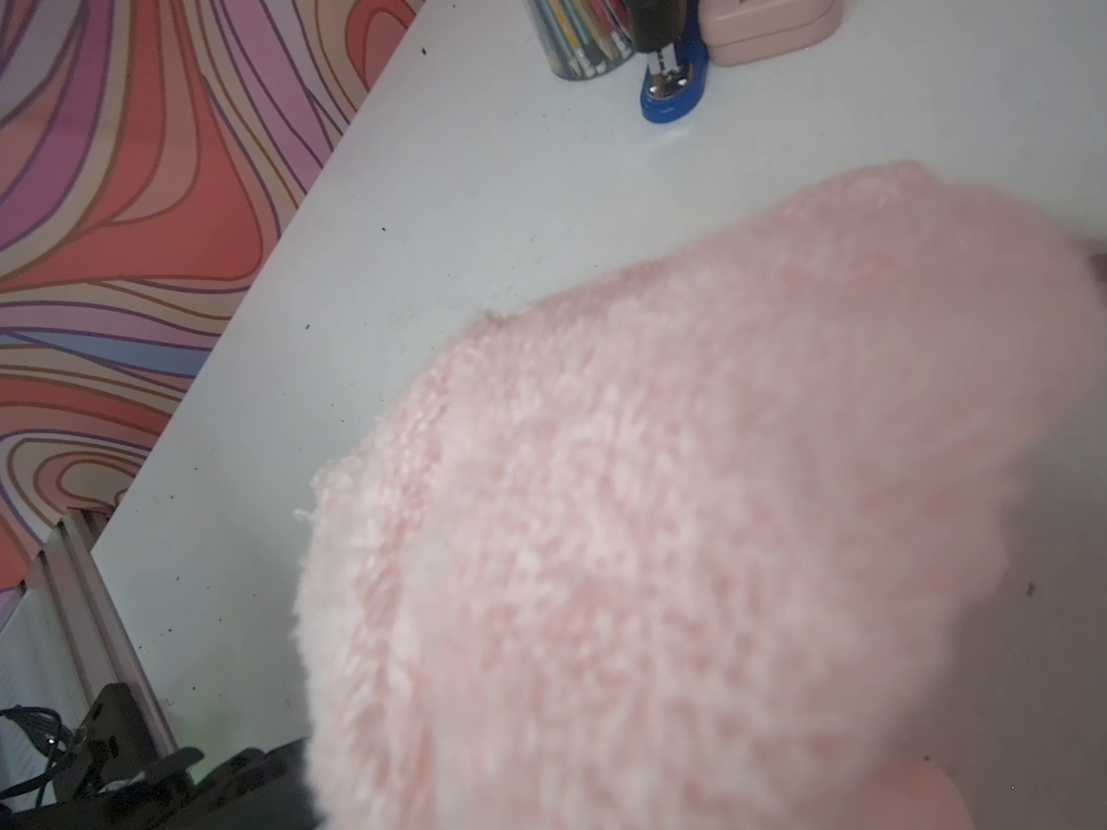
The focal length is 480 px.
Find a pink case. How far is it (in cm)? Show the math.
Position in the image: (767, 33)
Endpoints: (702, 32), (832, 32)
Size in pixels = 832 - 702 = 130 px
Physical size ≈ 6.7 cm
Depth = focal length * physical size / size in pixels = 480 * 6.7 / 130 = 24.7 cm
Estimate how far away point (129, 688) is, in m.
0.335
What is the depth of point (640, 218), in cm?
27.1
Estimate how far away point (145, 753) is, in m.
0.303
